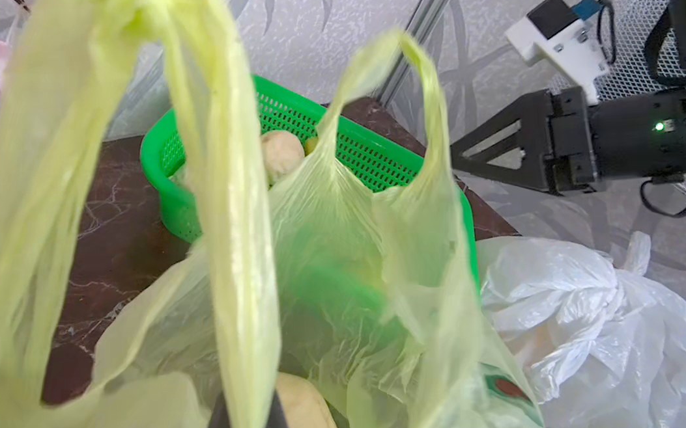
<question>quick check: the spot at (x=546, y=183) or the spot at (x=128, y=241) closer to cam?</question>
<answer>spot at (x=546, y=183)</answer>
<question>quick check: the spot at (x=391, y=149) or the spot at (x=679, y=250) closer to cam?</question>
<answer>spot at (x=391, y=149)</answer>
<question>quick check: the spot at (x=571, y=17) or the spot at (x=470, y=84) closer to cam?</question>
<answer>spot at (x=571, y=17)</answer>
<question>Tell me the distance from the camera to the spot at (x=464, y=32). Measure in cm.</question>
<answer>85.4</answer>
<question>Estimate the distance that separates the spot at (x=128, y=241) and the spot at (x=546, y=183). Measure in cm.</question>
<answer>39.1</answer>
